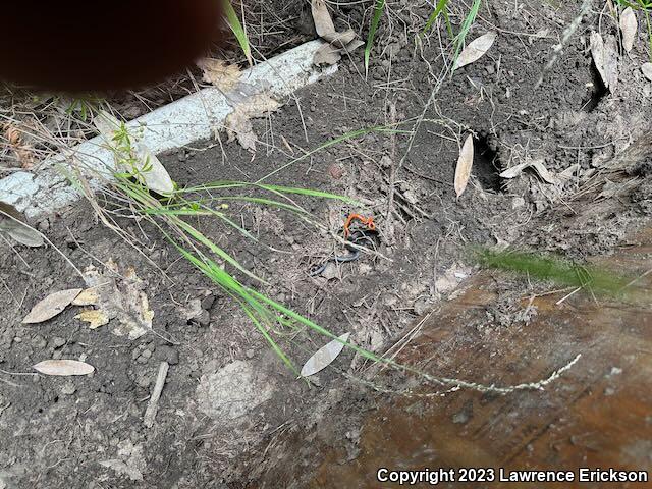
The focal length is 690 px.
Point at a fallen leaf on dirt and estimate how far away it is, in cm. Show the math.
Location: (139, 156)
Edges: (97, 115), (171, 193)
Size in pixels = √((171 − 97)² + (193 − 115)²) = 108 px
Real size ≈ 11.1 cm
Distance from the camera = focal length × real size ÷ size in pixels = 690 × 11.1 ÷ 108 = 70.9 cm
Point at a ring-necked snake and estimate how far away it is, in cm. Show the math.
Location: (352, 242)
Edges: (315, 276), (373, 219)
Size in pixels = √((373 − 315)² + (276 − 219)²) = 81 px
Real size ≈ 9.3 cm
Distance from the camera = focal length × real size ÷ size in pixels = 690 × 9.3 ÷ 81 = 79.2 cm
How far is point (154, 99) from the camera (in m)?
0.752
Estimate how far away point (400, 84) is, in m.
0.819
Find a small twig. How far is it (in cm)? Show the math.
Location: (156, 395)
Edges: (147, 426), (166, 362)
Size in pixels = √((166 − 147)² + (426 − 362)²) = 67 px
Real size ≈ 6.7 cm
Distance from the camera = focal length × real size ÷ size in pixels = 690 × 6.7 ÷ 67 = 69.0 cm
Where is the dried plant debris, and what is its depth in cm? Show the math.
Location: (119, 301)
Edges: (92, 266), (142, 335)
Size in pixels = √((142 − 92)² + (335 − 266)²) = 85 px
Real size ≈ 8.7 cm
Distance from the camera = focal length × real size ÷ size in pixels = 690 × 8.7 ÷ 85 = 70.6 cm
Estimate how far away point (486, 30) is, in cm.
83.4
